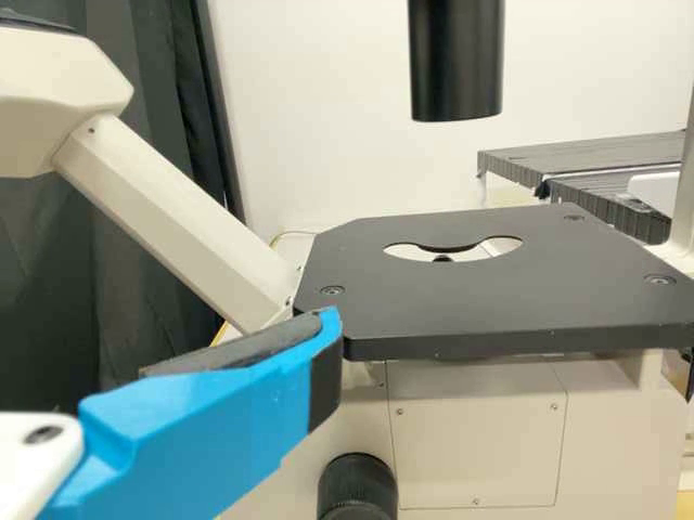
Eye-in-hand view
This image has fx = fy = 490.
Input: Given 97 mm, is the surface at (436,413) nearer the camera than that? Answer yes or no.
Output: no
